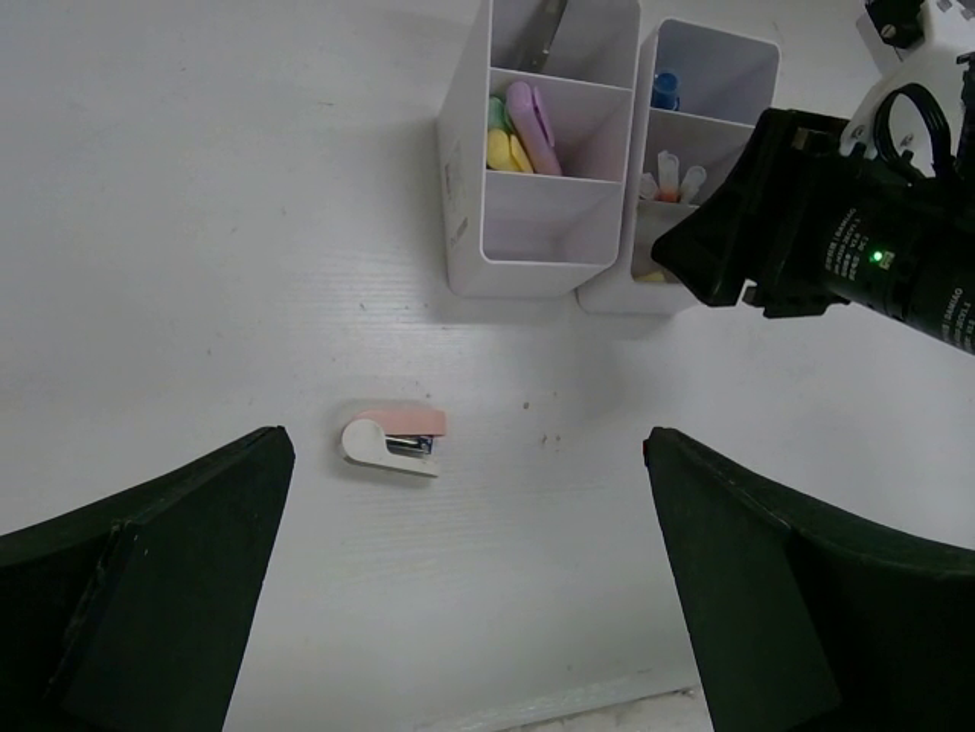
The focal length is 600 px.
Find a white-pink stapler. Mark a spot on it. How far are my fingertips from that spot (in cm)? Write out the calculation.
Where the fingertips would meet: pixel (468, 439), depth ≈ 14.9 cm
White-pink stapler: pixel (384, 438), depth ≈ 35.8 cm
Ahead = object depth − fingertip depth = 35.8 − 14.9 = 20.9 cm
Right of the fingertips ≈ -5.8 cm
Down from the fingertips ≈ 2.2 cm
Distance = √(ahead² + right² + down²) = √(20.9² + (-5.8)² + 2.2²) = 21.8 cm
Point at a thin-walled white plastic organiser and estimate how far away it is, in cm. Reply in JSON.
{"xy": [526, 235], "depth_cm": 42.8}
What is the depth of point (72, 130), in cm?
35.5
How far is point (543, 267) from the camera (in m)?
0.369
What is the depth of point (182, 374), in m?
0.351
